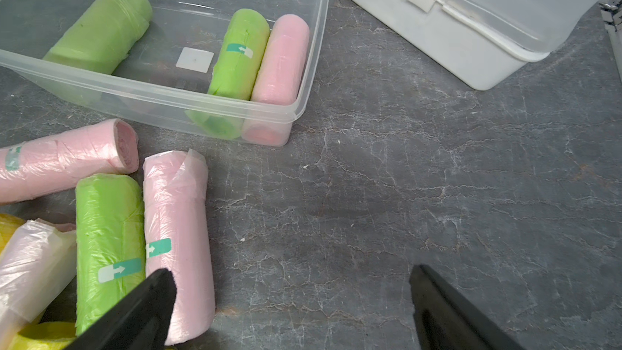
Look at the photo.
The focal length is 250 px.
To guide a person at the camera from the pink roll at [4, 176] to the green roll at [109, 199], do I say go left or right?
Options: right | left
right
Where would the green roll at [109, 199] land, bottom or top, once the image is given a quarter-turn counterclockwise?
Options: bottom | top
bottom
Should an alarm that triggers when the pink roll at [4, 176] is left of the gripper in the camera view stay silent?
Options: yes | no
no
